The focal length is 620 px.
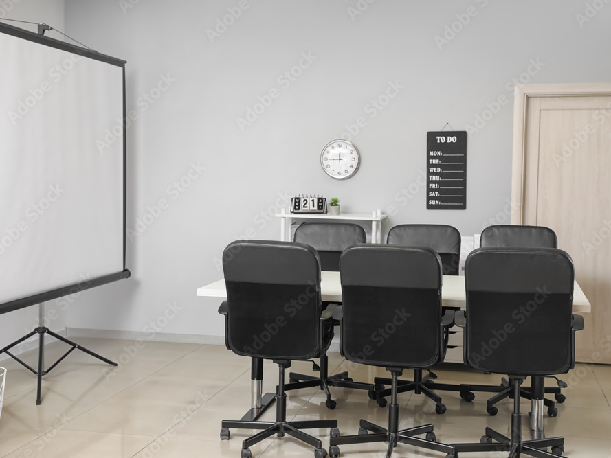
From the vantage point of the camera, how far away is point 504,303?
8.99ft

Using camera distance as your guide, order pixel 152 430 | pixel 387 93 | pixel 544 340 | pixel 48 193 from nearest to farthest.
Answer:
pixel 544 340
pixel 152 430
pixel 48 193
pixel 387 93

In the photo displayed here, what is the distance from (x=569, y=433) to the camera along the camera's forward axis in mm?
3368

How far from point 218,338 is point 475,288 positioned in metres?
3.07

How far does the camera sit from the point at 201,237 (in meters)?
5.34

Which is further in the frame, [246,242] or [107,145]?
[107,145]

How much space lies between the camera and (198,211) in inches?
210

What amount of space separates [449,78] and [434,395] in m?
2.46

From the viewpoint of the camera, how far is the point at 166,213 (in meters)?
5.38

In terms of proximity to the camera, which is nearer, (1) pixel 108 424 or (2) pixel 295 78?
(1) pixel 108 424

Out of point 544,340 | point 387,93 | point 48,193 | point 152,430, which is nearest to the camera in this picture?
point 544,340

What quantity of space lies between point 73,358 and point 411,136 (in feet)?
10.3

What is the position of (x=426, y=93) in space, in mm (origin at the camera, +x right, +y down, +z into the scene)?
(948, -1066, 4879)

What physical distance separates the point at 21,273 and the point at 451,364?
120 inches

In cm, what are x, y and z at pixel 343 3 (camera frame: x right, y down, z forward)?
(31, -180, 497)

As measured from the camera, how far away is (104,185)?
4.89 metres

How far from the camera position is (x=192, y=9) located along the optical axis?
5.23 meters

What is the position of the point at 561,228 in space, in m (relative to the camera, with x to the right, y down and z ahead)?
(1.95, -0.01, 4.73)

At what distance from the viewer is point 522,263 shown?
8.65 feet

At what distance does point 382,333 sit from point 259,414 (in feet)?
3.39

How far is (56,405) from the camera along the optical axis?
3.81 metres

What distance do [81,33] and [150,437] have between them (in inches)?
145
